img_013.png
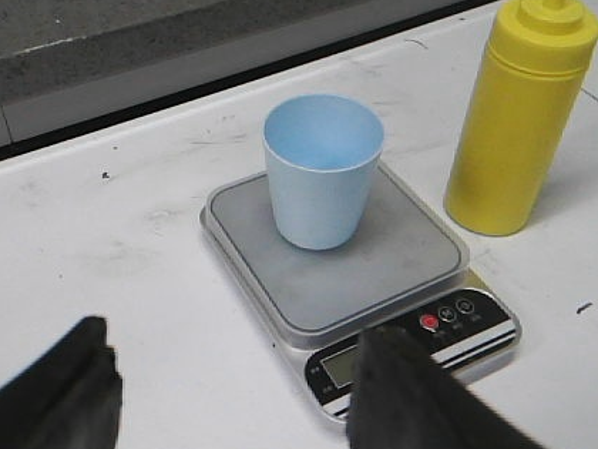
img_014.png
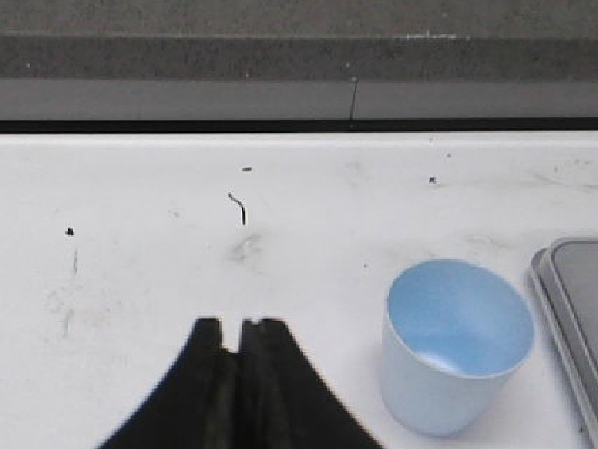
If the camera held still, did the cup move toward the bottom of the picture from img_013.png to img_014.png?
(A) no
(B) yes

(B) yes

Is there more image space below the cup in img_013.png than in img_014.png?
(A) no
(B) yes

(B) yes

